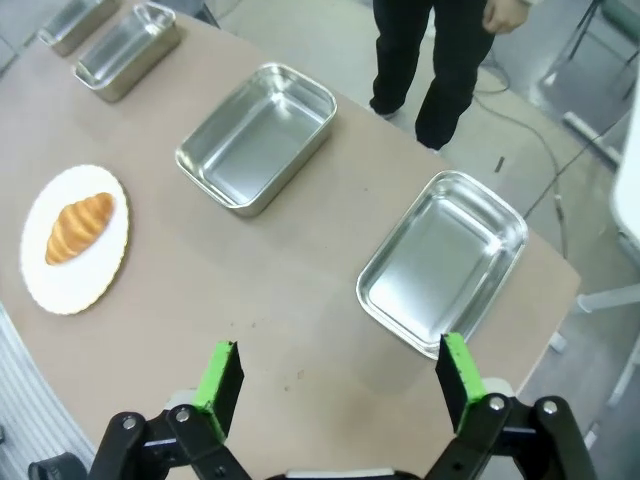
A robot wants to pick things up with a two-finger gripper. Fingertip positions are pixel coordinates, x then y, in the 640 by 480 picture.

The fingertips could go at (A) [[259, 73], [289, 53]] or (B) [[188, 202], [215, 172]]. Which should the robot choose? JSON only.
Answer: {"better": "B", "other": "misses"}

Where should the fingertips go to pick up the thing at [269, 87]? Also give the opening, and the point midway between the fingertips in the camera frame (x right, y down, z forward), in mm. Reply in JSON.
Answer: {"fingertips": [[285, 153], [319, 171]], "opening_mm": 49, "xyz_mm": [-22, -101, 420]}

